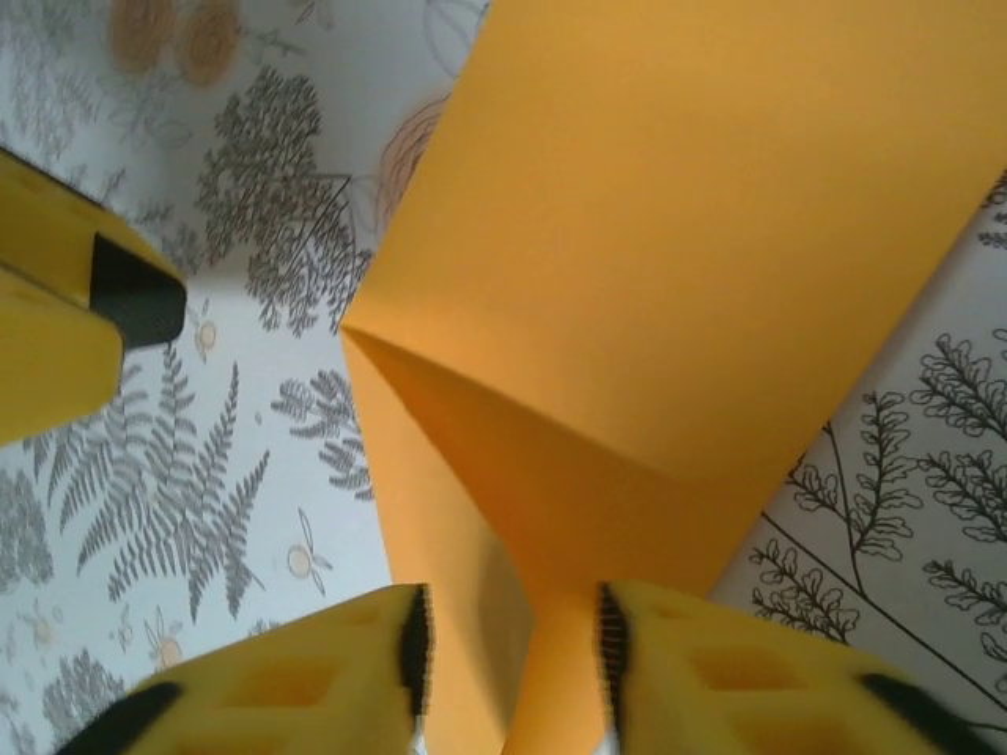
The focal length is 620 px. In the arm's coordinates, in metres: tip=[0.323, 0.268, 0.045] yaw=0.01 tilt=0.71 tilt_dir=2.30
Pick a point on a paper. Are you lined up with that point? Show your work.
Paper: pixel (677, 236)
Going straight down, the gripper lands at: (588, 570)
Offset right in the image ≈ 0.021 m
Offset up in the image ≈ 0.062 m
Image right, in the arm's axes = (cos(yaw), sin(yaw)) = (cos(0.01), sin(0.01)) = (1.000, 0.010)
Image up, in the arm's axes = (-sin(yaw), cos(yaw)) = (-0.010, 1.000)
Move = offset right * image right + offset up * image up = 0.021 * (1.000, 0.010) + 0.062 * (-0.010, 1.000) = (0.020, 0.062) m
Goal = tip + move = (0.323, 0.268) + (0.020, 0.062) = (0.343, 0.330) m
Length of the move = sqrt(0.020^2 + 0.062^2) = 0.065 m
Lined up (within 0.02 m)? 0.065 >= 0.02, so no
